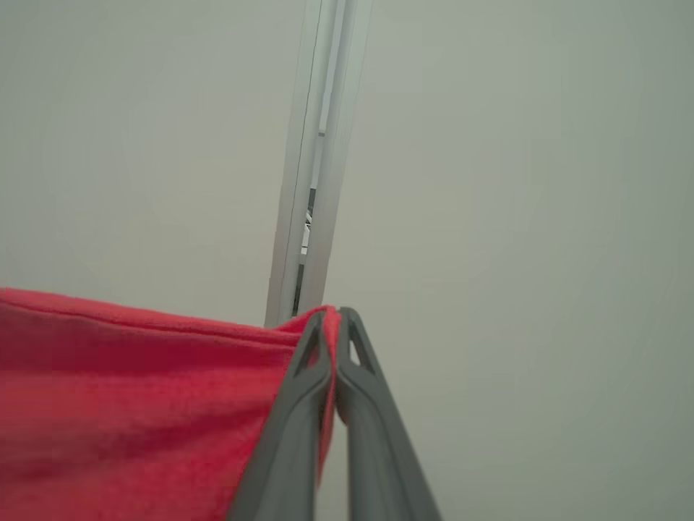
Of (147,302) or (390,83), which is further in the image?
(147,302)

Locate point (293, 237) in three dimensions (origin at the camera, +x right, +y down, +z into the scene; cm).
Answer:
(-7.0, -3.0, 46.1)

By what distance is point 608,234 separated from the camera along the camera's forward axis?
0.414 meters

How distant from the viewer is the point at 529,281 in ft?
1.424

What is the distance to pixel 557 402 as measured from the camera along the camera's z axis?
436 mm

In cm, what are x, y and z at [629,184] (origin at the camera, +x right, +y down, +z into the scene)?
(30.9, -8.3, 40.4)

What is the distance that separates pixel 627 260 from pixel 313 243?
365mm

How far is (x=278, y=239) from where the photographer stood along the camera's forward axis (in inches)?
18.17

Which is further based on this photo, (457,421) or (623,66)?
(457,421)

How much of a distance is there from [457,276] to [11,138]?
61.9cm

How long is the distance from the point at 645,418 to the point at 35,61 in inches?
34.75

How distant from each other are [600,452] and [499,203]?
13.14 inches

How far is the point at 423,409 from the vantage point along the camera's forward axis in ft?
1.527

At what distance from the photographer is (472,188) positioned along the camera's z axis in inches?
17.14

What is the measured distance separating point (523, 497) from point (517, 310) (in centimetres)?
25.1

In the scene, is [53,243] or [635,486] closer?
[635,486]

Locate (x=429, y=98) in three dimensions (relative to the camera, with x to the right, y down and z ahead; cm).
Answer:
(9.4, -18.7, 43.0)

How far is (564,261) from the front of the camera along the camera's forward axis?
0.425m

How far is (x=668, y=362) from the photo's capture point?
41.2 centimetres

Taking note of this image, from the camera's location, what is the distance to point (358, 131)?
1.457 feet

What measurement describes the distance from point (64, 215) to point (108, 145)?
120 mm
